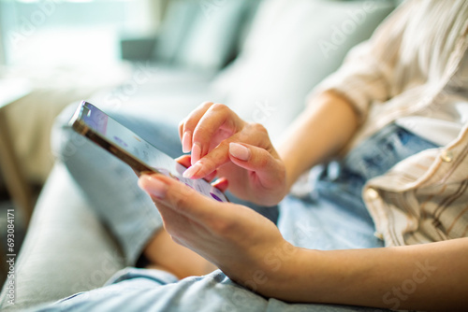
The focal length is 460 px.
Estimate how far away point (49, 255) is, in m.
0.541
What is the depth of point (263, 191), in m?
0.467
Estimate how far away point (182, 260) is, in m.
0.529
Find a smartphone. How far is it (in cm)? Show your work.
Position in the image: (134, 148)
Endpoints: (74, 114), (227, 200)
Apparent span = √((227 - 74)² + (200 - 114)²) = 176 px
True span ≈ 13.5 cm
Distance = focal length × true span / apparent span = 460 × 13.5 / 176 = 35.3 cm
